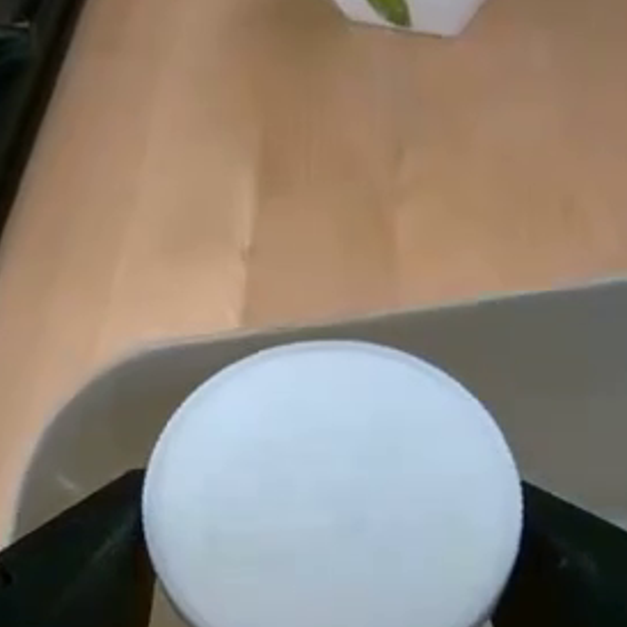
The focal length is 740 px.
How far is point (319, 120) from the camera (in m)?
0.261
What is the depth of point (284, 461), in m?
0.092
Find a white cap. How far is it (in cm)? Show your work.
Position in the image: (330, 506)
Endpoints: (145, 514), (520, 514)
Span in the image = 520 - 145 = 375 px
Actual span ≈ 4.4 cm
Distance from the camera = focal length × actual span / span in the image = 740 × 4.4 / 375 = 8.7 cm
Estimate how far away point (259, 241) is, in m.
0.237
